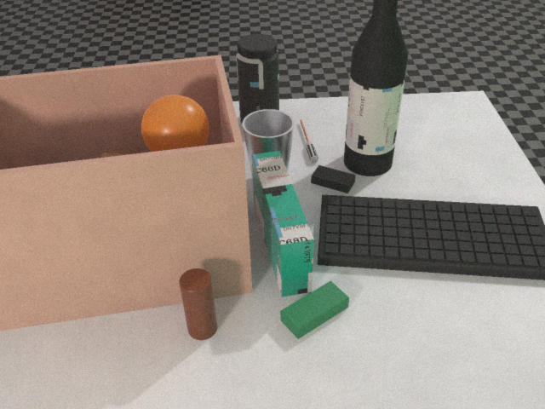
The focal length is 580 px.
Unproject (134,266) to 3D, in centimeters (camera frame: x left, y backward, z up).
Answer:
(15.5, -65.4, -6.9)

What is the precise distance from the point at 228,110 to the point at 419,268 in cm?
31.4

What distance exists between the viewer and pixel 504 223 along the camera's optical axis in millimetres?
783

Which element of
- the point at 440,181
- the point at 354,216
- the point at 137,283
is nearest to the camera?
the point at 137,283

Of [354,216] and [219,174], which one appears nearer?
[219,174]

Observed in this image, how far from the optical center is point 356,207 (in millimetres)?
812

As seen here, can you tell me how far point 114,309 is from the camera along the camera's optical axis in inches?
27.32

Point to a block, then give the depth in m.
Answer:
(333, 179), 0.863 m

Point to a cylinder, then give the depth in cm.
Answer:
(198, 303), 62.5 cm

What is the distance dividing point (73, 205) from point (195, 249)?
0.14 meters

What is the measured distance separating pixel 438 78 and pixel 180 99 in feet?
7.30

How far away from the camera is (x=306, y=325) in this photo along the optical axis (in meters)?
0.66

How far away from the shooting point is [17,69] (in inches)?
109.65

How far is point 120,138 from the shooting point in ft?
2.52

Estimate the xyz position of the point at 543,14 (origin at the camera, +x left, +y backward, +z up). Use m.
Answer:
(-1.469, -3.163, 1.026)

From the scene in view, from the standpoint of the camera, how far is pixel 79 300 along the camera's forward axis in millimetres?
673

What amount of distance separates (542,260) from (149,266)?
1.581 ft

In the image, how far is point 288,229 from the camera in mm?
671

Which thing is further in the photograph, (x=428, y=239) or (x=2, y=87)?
(x=428, y=239)
